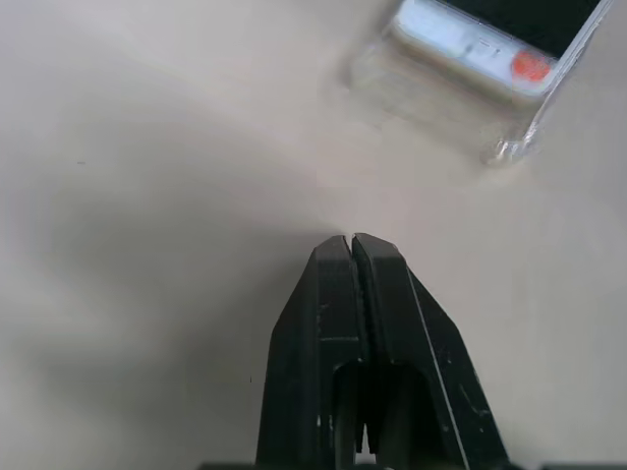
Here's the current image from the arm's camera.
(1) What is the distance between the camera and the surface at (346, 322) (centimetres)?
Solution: 6.3 centimetres
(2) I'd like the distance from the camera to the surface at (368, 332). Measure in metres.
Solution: 0.064 metres
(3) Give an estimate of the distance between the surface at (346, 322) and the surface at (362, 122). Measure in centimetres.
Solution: 6.8 centimetres
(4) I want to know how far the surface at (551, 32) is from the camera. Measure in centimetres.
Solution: 10.7 centimetres
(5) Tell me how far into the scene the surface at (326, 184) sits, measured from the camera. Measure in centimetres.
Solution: 10.9 centimetres
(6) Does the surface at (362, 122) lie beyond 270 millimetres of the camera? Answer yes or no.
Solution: no
